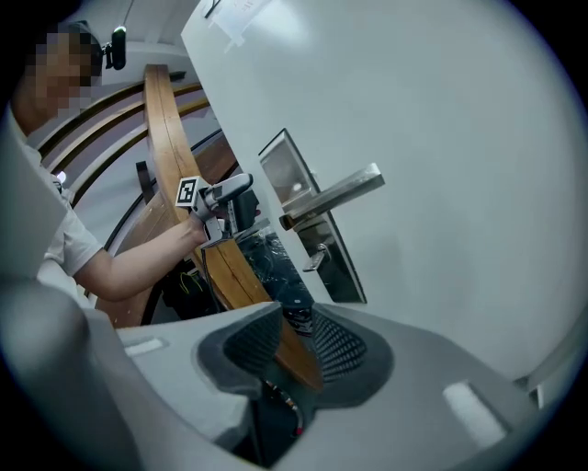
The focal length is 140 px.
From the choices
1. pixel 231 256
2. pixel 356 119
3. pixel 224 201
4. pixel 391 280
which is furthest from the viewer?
pixel 231 256

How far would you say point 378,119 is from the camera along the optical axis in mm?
117

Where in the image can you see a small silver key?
[316,260]

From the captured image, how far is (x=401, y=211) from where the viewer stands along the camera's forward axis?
0.488 ft

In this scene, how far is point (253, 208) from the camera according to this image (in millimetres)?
302

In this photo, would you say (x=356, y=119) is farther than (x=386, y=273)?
No

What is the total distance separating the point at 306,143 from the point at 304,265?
212mm

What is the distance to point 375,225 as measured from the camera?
0.17 m

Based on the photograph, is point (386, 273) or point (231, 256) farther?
point (231, 256)

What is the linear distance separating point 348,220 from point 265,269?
79.9 centimetres

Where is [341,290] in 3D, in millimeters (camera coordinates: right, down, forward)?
(90, 108, 252)

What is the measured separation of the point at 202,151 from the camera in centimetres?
64.3

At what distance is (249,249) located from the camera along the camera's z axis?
88.0 cm

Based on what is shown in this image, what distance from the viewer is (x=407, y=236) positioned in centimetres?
15.6

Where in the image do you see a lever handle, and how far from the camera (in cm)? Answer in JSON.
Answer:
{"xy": [333, 196], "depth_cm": 12.3}

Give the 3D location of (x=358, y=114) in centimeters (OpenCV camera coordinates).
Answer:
(7.6, -14.2, 12.5)

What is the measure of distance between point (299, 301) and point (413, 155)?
95.7 cm

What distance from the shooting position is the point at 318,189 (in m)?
0.20

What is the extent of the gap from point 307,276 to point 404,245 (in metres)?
0.19
